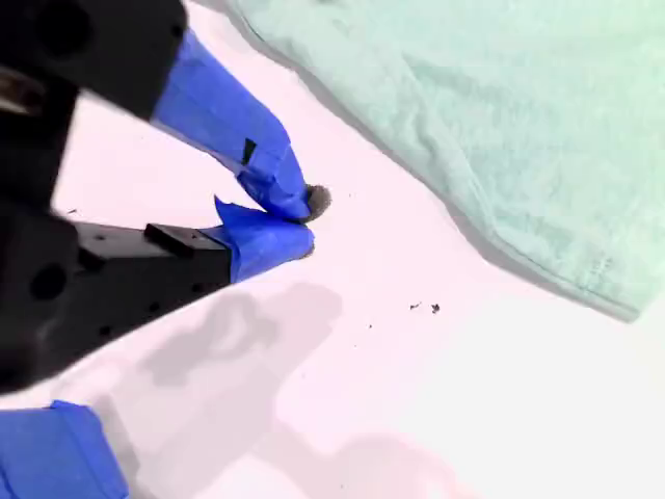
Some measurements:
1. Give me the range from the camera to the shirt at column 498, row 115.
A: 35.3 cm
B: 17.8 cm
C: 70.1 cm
B
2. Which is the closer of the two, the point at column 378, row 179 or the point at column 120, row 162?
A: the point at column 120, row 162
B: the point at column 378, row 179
B
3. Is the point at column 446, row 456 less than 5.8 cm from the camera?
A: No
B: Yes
A
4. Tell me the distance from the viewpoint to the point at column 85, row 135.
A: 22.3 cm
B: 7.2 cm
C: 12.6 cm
A
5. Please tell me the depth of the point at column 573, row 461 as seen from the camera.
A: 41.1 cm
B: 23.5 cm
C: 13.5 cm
C
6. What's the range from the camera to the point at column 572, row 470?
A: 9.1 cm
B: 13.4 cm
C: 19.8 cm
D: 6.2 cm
B
